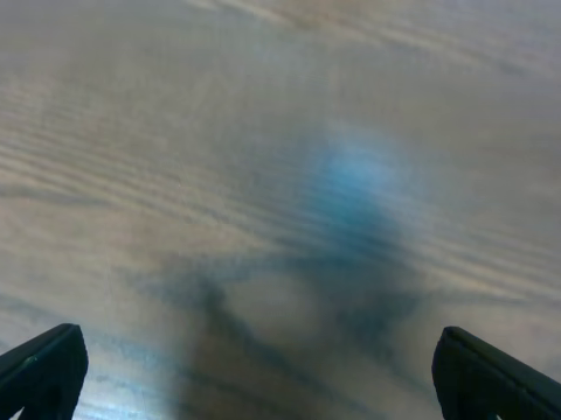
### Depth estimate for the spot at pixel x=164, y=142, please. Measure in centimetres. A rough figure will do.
Roughly 24 cm.

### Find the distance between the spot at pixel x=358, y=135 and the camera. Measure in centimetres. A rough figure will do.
Roughly 25 cm.

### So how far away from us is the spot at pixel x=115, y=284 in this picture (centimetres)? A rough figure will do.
Roughly 19 cm.

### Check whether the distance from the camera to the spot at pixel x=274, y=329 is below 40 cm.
Yes.

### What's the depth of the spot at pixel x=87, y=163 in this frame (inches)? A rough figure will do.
Roughly 9 in.

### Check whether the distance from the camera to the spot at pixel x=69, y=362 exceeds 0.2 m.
No.

